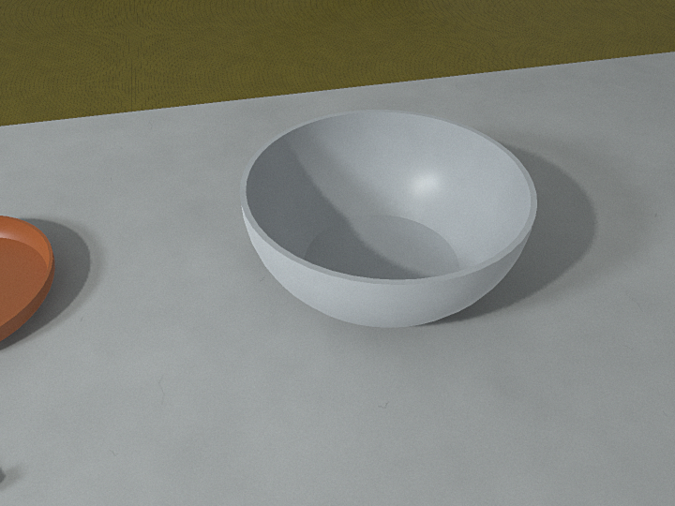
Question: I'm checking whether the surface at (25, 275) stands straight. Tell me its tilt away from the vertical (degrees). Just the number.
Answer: 90

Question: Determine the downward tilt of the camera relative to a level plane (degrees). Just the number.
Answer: 42

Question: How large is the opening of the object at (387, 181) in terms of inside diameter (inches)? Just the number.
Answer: 5.0

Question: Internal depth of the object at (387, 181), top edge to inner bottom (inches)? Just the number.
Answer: 2.0

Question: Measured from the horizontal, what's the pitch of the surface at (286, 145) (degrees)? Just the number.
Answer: 86

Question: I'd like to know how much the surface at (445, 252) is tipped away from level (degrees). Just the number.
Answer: 0

